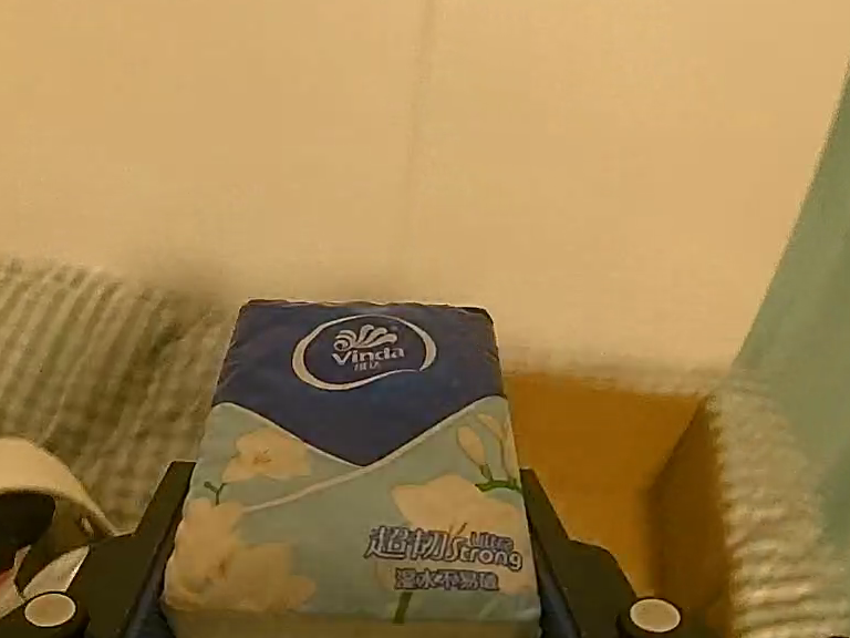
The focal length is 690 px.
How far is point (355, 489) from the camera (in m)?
0.10
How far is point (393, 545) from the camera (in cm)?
8.7
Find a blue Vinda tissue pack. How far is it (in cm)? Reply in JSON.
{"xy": [350, 533], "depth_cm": 8.9}
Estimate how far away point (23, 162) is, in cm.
54.5
